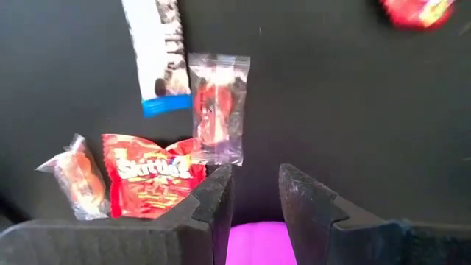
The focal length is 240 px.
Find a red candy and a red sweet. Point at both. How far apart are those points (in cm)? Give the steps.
Red candy: pixel (156, 177), depth ≈ 18.8 cm
Red sweet: pixel (416, 14), depth ≈ 13.0 cm
Offset across the image ≈ 19.0 cm
Depth offset = 18.8 − 13.0 = 5.8 cm
Total distance = √(offset across the image² + depth offset²) = √(19.0² + 5.8²) = 19.9 cm
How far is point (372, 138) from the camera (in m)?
0.172
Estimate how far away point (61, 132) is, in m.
0.182
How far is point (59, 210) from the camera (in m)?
0.214
